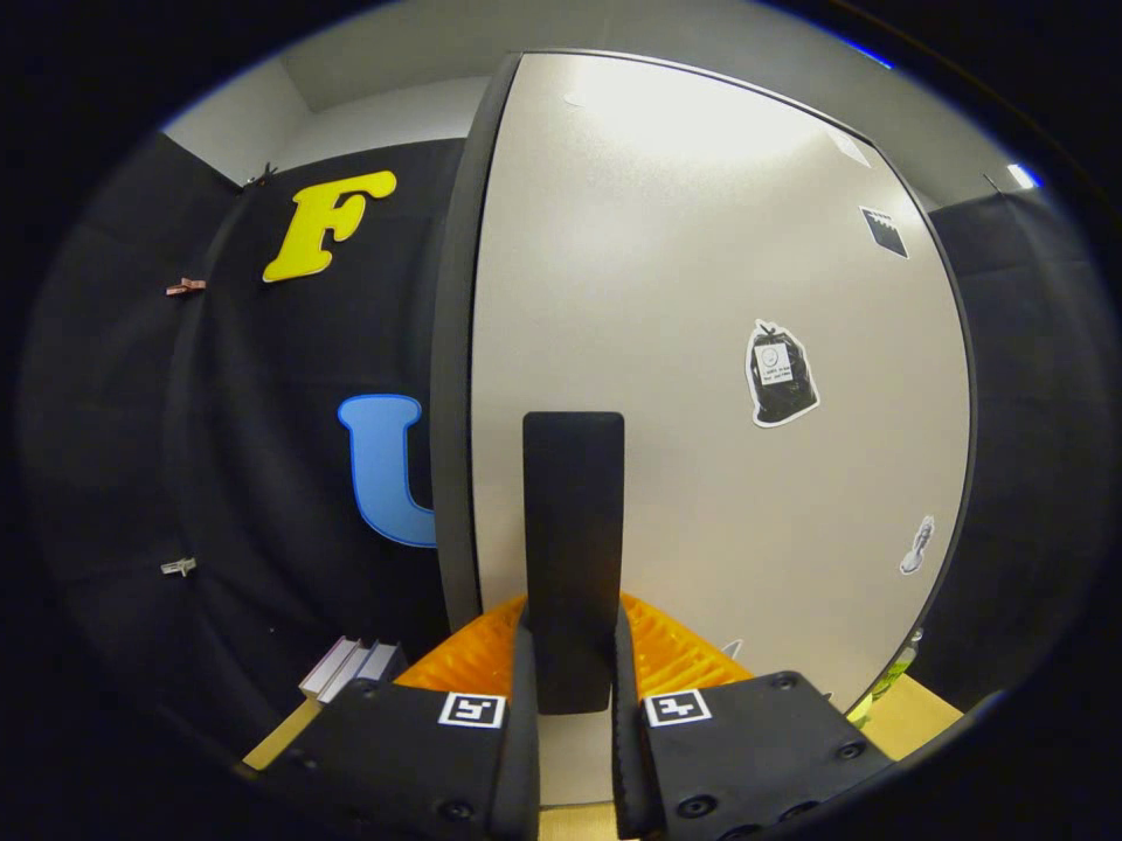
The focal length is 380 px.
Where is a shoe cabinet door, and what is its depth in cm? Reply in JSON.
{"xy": [707, 351], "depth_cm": 15.1}
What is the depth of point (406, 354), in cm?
59.2
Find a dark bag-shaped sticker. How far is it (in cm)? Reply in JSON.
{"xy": [783, 374], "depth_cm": 15.6}
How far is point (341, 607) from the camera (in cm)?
56.9
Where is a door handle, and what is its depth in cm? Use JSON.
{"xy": [573, 549], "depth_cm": 11.2}
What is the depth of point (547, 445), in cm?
10.9
